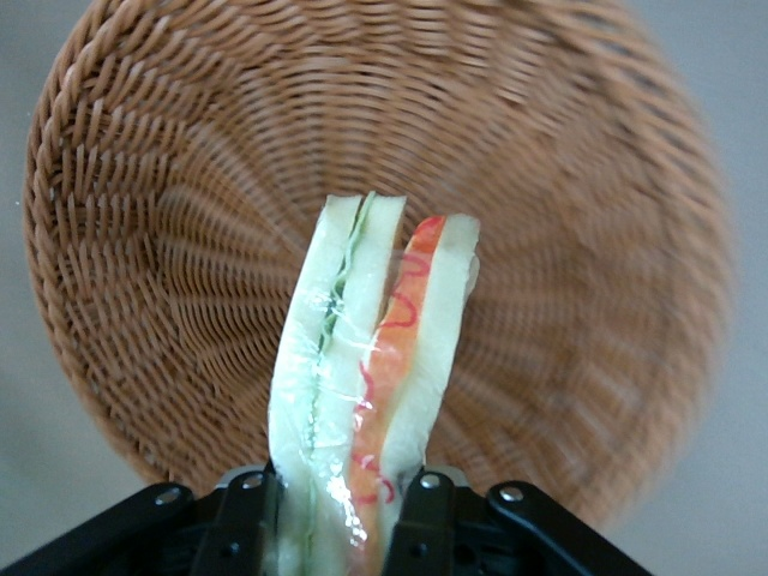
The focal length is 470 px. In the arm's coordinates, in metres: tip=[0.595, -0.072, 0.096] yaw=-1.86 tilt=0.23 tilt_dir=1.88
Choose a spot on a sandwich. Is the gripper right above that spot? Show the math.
Sandwich: at (367, 385)
Spot straight below the gripper: (352, 443)
Gap right in the image ≈ 0.012 m
Gap up in the image ≈ 0.036 m
Image right, in the arm's axes = (cos(yaw), sin(yaw)) = (cos(-1.86), sin(-1.86)) = (-0.285, -0.958)
Image up, in the arm's axes = (-sin(yaw), cos(yaw)) = (0.958, -0.285)
Move = gap right × image right + gap up × image up = 0.012 × (-0.285, -0.958) + 0.036 × (0.958, -0.285) = (0.031, -0.022) m
New position = tip + move = (0.595, -0.072) + (0.031, -0.022) = (0.626, -0.094) m
Length of the move = √(0.031² + (-0.022)²) = 0.038 m
Lined up (within 0.02 m)? 0.038 ≥ 0.02, so no
